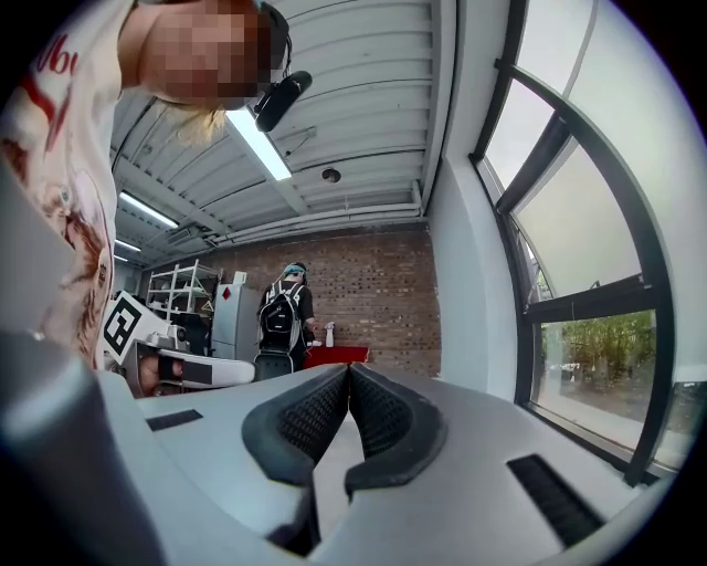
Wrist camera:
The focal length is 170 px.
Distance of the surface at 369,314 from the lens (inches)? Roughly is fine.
86 inches.

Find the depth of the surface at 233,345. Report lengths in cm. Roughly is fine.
181 centimetres.

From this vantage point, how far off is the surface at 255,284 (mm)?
2643 millimetres.

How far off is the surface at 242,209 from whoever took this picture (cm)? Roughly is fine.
247 centimetres.

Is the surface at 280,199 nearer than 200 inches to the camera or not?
Yes.

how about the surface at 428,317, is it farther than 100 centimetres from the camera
Yes.

